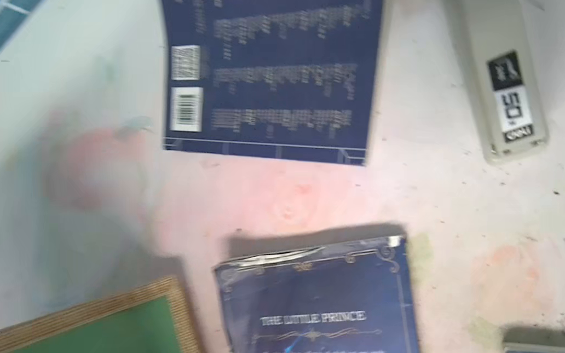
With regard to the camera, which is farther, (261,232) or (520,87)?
(261,232)

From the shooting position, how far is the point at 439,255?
23.9 centimetres

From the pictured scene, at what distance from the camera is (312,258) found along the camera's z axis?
269 millimetres

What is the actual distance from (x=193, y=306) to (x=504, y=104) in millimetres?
276

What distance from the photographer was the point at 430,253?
0.793ft

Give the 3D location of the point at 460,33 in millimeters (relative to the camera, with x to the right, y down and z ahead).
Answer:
(111, -80, 246)

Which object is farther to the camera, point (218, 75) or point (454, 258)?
point (218, 75)

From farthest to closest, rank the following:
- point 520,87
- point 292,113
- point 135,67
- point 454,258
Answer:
point 135,67 → point 292,113 → point 454,258 → point 520,87

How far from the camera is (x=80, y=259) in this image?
40.4cm

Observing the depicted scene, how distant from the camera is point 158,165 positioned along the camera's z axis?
355mm

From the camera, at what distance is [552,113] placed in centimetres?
22.0

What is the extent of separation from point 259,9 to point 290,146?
0.102 meters

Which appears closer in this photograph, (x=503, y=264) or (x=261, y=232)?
(x=503, y=264)

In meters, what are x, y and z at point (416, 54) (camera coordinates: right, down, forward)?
(0.088, -0.072, 0.257)

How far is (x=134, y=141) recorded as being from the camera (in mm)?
372

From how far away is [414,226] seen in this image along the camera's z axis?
248 mm

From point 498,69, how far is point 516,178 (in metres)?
0.064

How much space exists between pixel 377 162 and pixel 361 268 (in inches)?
2.74

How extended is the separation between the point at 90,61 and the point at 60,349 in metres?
0.288

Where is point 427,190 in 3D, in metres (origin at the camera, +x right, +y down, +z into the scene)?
(0.096, 0.010, 0.246)

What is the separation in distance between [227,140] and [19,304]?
0.377m

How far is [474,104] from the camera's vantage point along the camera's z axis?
0.783ft

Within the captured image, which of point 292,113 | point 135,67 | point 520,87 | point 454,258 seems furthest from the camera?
point 135,67
